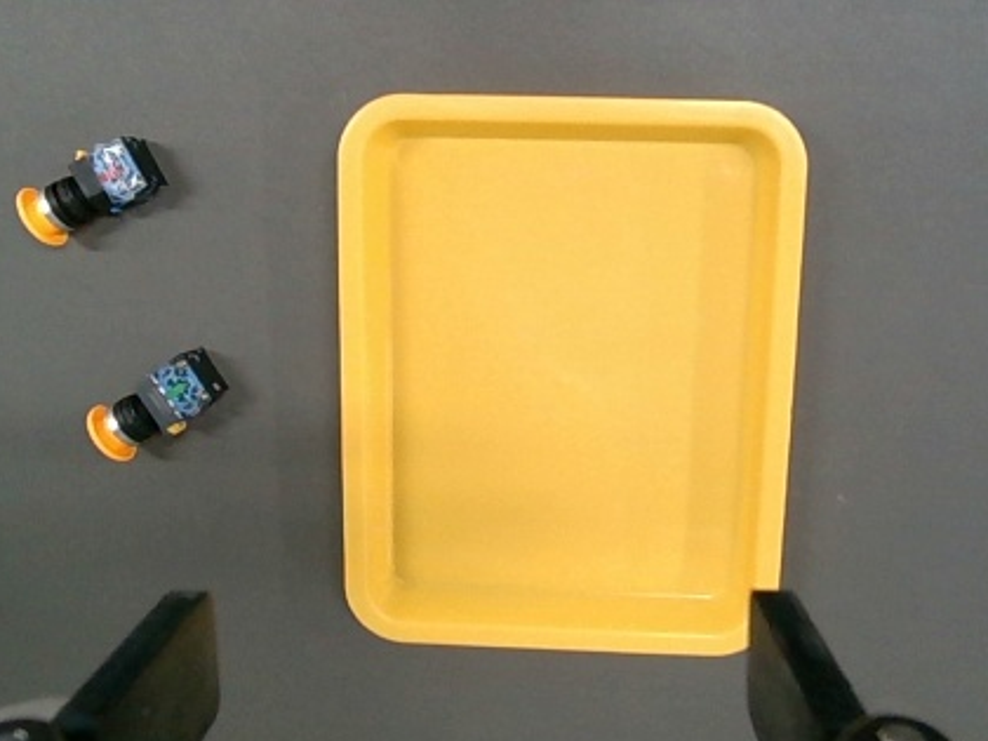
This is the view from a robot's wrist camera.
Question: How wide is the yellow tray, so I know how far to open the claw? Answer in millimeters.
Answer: Approximately 266 mm

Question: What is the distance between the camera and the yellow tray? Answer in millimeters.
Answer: Approximately 560 mm

